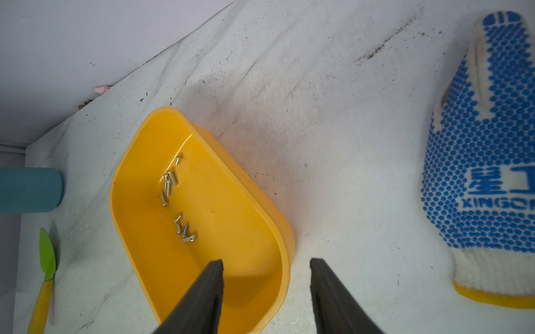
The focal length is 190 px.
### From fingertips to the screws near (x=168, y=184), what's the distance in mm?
259 millimetres.

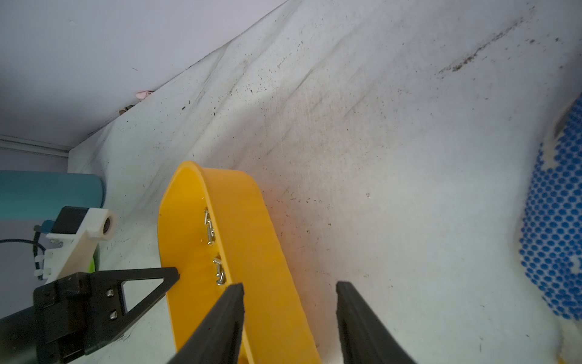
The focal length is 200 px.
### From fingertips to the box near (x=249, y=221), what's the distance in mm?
89 millimetres.

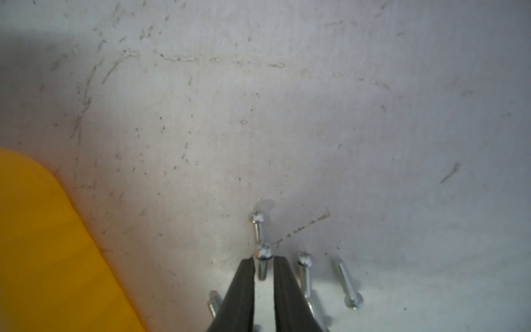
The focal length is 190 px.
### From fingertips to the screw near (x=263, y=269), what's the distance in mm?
12 millimetres.

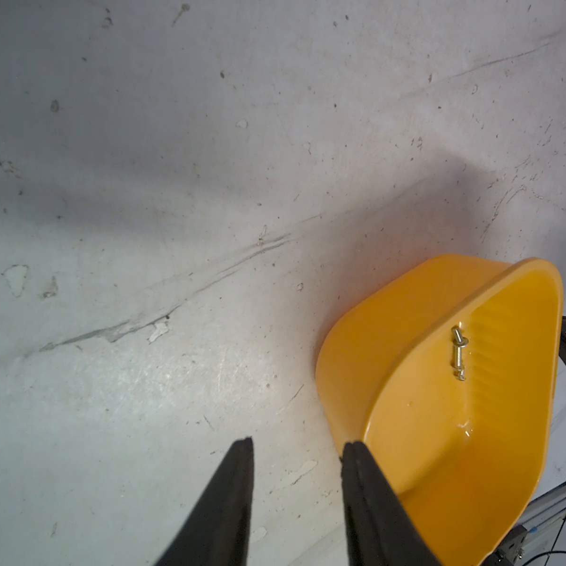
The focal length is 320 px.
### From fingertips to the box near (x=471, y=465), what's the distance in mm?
286 millimetres.

